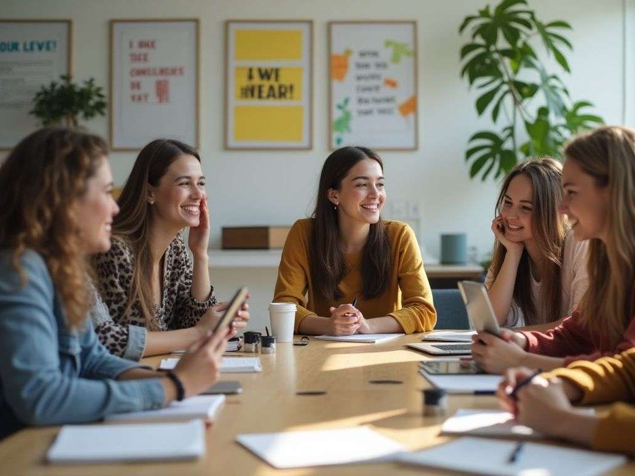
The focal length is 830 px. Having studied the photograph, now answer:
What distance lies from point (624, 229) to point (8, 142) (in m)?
4.14

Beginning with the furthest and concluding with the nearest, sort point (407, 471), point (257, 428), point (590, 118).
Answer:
point (590, 118) > point (257, 428) > point (407, 471)

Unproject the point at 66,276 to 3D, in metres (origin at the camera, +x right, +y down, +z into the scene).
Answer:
(-0.42, 0.06, 1.43)

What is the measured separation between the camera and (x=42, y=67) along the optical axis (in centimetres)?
500

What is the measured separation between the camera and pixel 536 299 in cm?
283

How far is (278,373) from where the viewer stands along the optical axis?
190 centimetres

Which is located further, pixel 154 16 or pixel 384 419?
pixel 154 16

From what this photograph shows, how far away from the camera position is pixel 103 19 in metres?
4.98

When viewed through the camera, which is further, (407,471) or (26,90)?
(26,90)

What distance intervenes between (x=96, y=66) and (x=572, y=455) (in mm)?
4392

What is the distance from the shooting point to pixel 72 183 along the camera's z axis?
148 centimetres

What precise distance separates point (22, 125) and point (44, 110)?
0.33 metres

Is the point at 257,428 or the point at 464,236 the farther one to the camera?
the point at 464,236

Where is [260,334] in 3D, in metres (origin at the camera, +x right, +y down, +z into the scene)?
(-0.16, 0.27, 2.34)

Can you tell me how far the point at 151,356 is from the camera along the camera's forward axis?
2208mm

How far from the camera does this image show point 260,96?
494cm

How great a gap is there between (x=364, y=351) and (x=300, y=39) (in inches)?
119

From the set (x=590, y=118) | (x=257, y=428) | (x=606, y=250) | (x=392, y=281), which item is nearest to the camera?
(x=257, y=428)

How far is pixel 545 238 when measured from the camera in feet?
8.89

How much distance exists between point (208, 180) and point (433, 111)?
1.39 metres

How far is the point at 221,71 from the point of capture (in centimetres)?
495

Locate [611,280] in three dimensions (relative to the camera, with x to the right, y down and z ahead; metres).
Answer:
(0.64, 0.09, 1.80)

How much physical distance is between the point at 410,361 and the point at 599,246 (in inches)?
21.0
